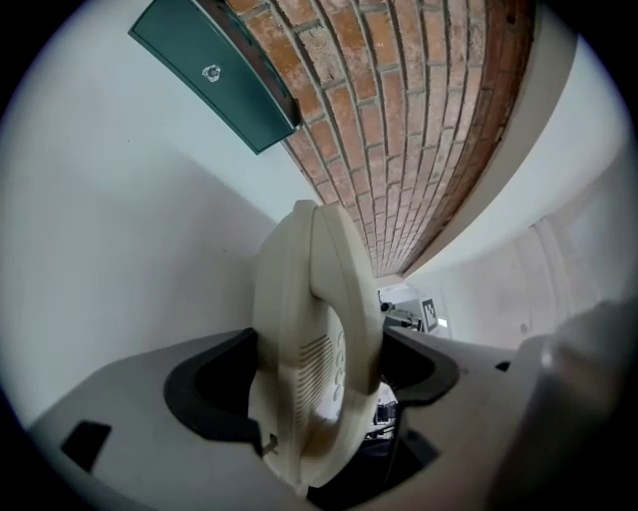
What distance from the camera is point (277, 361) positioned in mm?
73

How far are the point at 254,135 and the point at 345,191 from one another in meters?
0.39

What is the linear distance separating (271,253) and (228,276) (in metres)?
0.06

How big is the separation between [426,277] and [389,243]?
7.227ft

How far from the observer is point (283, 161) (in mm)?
289

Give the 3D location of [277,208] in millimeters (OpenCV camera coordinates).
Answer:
(-65, -77, 231)

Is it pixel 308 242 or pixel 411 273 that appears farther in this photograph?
pixel 411 273

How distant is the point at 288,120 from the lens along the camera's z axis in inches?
6.03

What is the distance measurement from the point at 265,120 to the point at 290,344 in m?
0.23

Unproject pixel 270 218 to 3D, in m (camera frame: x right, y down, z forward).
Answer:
(-0.068, -0.055, 0.207)

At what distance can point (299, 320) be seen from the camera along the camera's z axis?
76mm

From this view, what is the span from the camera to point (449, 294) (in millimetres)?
2359

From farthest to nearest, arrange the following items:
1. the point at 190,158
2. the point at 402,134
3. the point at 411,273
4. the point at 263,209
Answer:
the point at 411,273 > the point at 402,134 > the point at 263,209 > the point at 190,158

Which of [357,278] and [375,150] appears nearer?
[357,278]

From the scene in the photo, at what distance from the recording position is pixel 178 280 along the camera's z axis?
80 mm

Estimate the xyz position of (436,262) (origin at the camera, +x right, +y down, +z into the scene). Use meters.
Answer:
(1.367, 0.079, 1.493)

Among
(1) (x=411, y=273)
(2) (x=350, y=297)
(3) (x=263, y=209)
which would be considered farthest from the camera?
(1) (x=411, y=273)

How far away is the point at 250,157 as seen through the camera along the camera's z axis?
0.18 meters

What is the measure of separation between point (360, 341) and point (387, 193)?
599 mm

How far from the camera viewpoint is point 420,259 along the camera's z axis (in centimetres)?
149.4

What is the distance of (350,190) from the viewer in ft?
1.62

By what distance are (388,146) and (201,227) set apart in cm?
46.1
